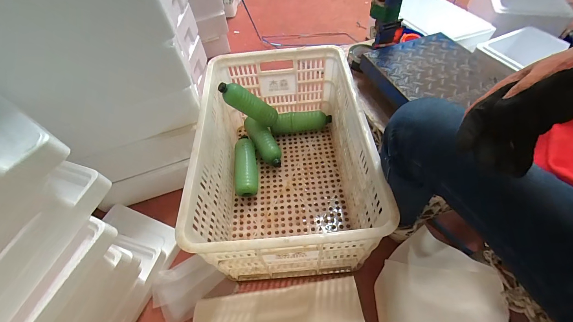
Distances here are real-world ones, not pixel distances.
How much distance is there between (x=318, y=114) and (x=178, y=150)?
49.9 centimetres

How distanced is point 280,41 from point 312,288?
4.170 ft

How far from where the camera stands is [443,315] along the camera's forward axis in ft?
2.013

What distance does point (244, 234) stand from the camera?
759 mm

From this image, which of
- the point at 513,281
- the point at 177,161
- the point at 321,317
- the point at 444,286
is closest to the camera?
the point at 513,281

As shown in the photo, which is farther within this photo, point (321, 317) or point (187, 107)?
point (187, 107)

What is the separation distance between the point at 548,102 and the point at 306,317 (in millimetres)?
549

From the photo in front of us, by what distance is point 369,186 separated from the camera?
1.875 feet

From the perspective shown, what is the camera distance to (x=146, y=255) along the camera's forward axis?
0.679 metres

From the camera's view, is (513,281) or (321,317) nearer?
(513,281)

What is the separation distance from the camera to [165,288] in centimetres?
67.9

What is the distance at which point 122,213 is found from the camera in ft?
2.536

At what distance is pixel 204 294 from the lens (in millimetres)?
675

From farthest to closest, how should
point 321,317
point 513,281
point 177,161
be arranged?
point 177,161 → point 321,317 → point 513,281

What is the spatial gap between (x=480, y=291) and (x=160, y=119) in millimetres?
924

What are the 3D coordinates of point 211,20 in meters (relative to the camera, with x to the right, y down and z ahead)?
(-0.341, -0.638, 1.142)

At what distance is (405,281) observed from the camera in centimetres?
66.4

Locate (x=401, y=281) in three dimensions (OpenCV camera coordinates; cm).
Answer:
(30.4, 31.9, 66.5)

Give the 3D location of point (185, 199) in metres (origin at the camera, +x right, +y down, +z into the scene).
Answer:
(-0.205, 0.077, 0.510)

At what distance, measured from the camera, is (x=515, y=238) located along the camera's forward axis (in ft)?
1.164

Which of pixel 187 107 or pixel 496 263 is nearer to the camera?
pixel 496 263

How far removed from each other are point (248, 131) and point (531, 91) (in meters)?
0.769

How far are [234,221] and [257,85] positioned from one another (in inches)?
17.93
